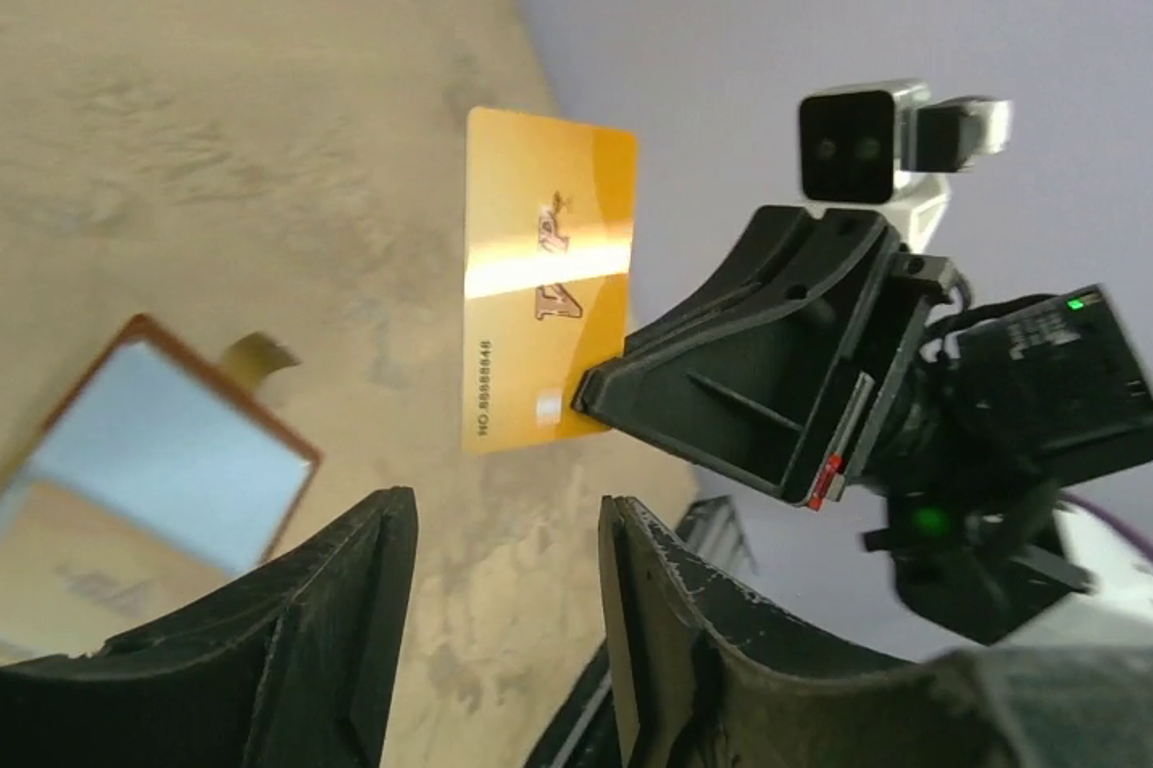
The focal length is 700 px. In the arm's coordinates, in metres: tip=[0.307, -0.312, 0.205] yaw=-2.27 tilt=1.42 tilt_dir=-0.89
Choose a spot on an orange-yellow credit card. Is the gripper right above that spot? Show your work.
Orange-yellow credit card: pixel (549, 165)
Going straight down, the gripper lands at: (139, 602)
Gap right in the image ≈ -0.008 m, after correcting for the viewing angle (in raw pixels, the point is right of the landing spot)
Gap up in the image ≈ 0.081 m
Image right, in the arm's axes = (cos(yaw), sin(yaw)) = (cos(-2.27), sin(-2.27)) = (-0.644, -0.765)
Image up, in the arm's axes = (-sin(yaw), cos(yaw)) = (0.765, -0.644)
Move = gap right · image right + gap up · image up = -0.008 · (-0.644, -0.765) + 0.081 · (0.765, -0.644) = (0.067, -0.046) m
Goal = tip + move = (0.307, -0.312) + (0.067, -0.046) = (0.374, -0.358) m
Length of the move = √(0.067² + (-0.046)²) = 0.081 m
Lined up (within 0.02 m)? 0.081 ≥ 0.02, so no
